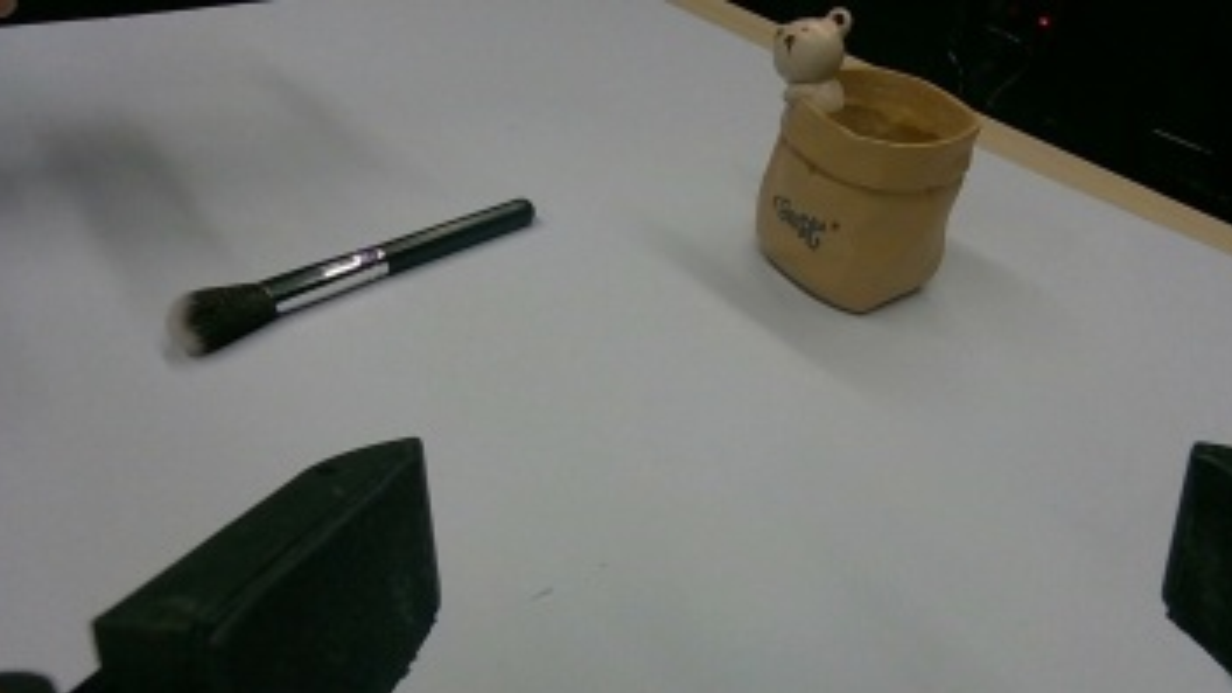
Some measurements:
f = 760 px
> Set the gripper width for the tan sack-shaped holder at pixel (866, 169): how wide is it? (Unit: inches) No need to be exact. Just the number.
3
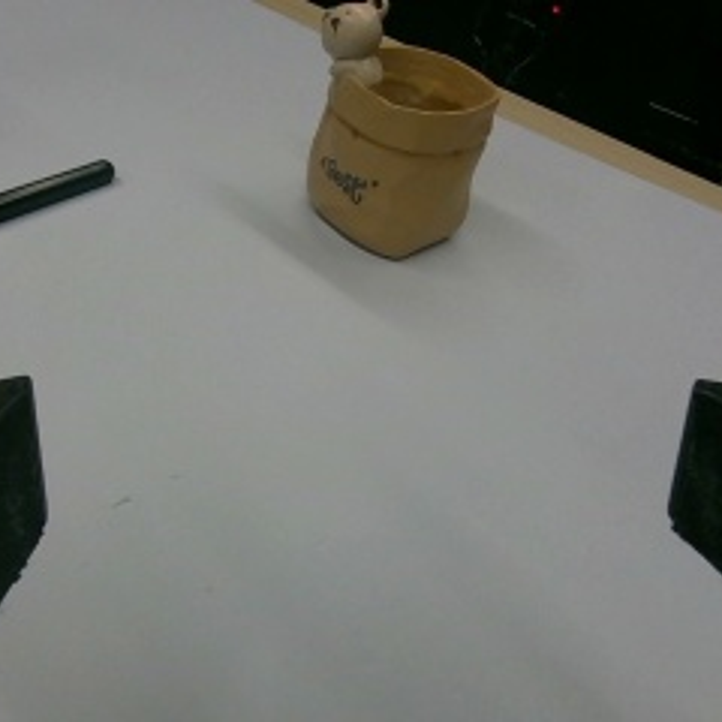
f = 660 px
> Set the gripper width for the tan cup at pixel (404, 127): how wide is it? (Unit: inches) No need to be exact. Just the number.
3
